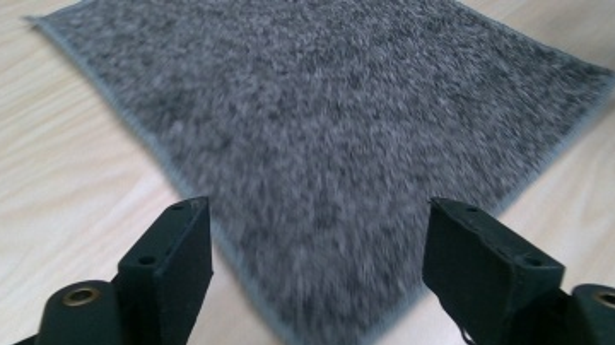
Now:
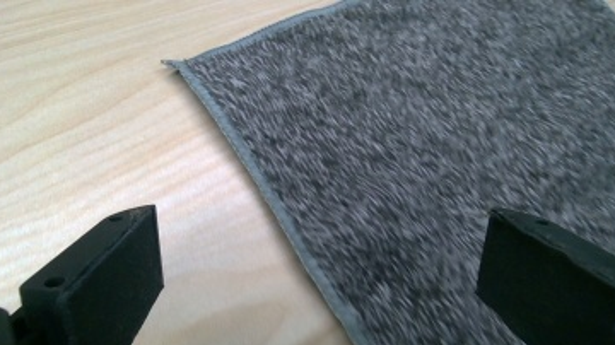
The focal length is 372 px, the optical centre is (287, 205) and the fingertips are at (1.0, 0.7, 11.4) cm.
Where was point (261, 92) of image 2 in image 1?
[94, 27]
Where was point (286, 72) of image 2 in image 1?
[116, 15]
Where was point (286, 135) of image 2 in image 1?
[116, 51]
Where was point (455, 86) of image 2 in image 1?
[245, 10]
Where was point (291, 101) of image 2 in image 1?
[118, 30]
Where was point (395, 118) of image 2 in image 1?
[195, 32]
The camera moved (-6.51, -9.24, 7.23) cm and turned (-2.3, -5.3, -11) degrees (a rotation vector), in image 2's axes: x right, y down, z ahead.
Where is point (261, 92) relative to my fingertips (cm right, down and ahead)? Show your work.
Same point in image 1: (94, 27)
Lens distortion: small
With the camera's turn undone = (94, 27) rotated by (2.3, 5.3, 11) degrees = (170, -14)
Shift in y = -14 − 92 = -106 px
Pixels from centre = -14 − 205 = -219 px
Depth = (focal length × move down − pixels from centre × move ahead) ÷ shift = (372 × (-9.24) − (-219) × 7.23) ÷ (-106) = (-3437.28 − (-1583.37)) ÷ (-106) = -1853.91 ÷ (-106) = 17.5 cm
Right of the camera = (x − centre x) × depth ÷ focal length = (261 − 287) × 17.5 ÷ 372 = -1.2 cm
Down from the camera = (y − centre y) × depth ÷ focal length = (92 − 205) × 17.5 ÷ 372 = -5.3 cm
Offset = (right, down, depth) − fingertips = (-1.2, -5.3, 17.5) − (1.0, 0.7, 11.4) = (-2.2, -6.0, 6.1) cm
If I closed now, would that point be between the fingertips? no
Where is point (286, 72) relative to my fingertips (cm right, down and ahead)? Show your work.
Same point in image 1: (116, 15)
Lens distortion: small
With the camera's turn undone = (116, 15) rotated by (2.3, 5.3, 11) degrees = (192, -23)
Shift in y = -23 − 72 = -95 px
Pixels from centre = -23 − 205 = -228 px
Depth = (focal length × move down − pixels from centre × move ahead) ÷ shift = (372 × (-9.24) − (-228) × 7.23) ÷ (-95) = (-3437.28 − (-1648.44)) ÷ (-95) = -1788.84 ÷ (-95) = 18.8 cm
Right of the camera = (x − centre x) × depth ÷ focal length = (286 − 287) × 18.8 ÷ 372 = -0.1 cm
Down from the camera = (y − centre y) × depth ÷ focal length = (72 − 205) × 18.8 ÷ 372 = -6.7 cm
Offset = (right, down, depth) − fingertips = (-0.1, -6.7, 18.8) − (1.0, 0.7, 11.4) = (-1.1, -7.4, 7.4) cm
If I closed now, would that point be between the fingertips? no
